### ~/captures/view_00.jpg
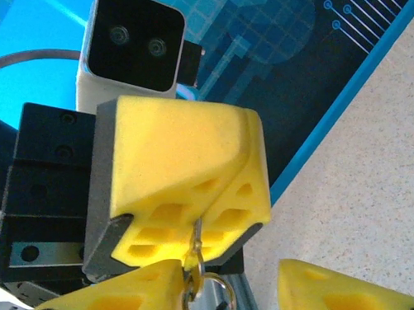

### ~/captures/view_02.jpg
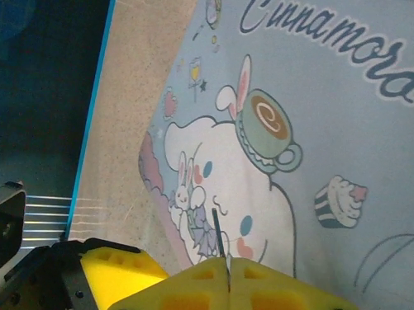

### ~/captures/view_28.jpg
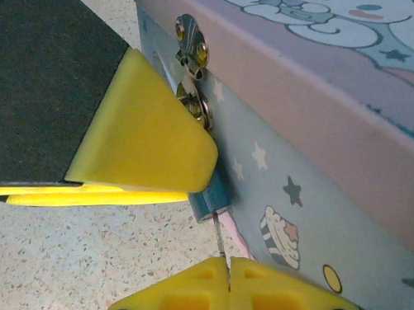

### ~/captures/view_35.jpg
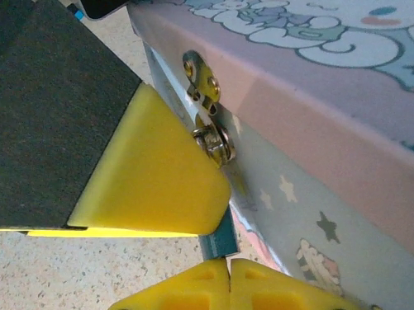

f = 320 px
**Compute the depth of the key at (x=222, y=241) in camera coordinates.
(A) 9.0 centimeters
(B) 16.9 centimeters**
(A) 9.0 centimeters

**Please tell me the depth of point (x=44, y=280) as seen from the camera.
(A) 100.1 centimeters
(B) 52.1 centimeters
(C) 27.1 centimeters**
(C) 27.1 centimeters

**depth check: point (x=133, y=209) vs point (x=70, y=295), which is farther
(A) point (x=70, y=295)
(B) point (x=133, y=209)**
(A) point (x=70, y=295)

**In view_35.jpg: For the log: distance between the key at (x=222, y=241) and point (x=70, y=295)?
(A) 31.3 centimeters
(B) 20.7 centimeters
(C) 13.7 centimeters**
(B) 20.7 centimeters

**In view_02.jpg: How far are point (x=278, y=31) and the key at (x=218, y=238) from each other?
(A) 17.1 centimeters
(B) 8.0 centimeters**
(B) 8.0 centimeters

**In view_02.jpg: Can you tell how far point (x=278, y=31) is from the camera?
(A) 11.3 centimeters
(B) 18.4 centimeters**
(A) 11.3 centimeters

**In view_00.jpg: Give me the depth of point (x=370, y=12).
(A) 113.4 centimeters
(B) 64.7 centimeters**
(B) 64.7 centimeters

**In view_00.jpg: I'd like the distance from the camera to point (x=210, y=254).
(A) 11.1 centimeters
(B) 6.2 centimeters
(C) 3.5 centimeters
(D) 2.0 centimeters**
(A) 11.1 centimeters

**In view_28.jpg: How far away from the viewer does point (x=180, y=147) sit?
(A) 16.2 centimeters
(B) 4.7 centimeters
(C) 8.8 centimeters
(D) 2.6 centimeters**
(C) 8.8 centimeters

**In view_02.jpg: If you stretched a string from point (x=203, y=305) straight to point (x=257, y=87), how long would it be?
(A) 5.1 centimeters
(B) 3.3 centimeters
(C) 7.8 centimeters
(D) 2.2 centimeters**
(C) 7.8 centimeters

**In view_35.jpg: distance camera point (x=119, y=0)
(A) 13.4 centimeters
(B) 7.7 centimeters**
(A) 13.4 centimeters

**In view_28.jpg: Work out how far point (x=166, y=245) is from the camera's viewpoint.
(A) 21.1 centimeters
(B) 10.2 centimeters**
(A) 21.1 centimeters

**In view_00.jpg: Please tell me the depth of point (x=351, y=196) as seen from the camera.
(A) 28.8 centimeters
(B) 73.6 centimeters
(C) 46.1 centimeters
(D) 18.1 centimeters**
(C) 46.1 centimeters

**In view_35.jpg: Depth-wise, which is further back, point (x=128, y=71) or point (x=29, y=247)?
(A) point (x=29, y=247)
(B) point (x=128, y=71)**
(A) point (x=29, y=247)

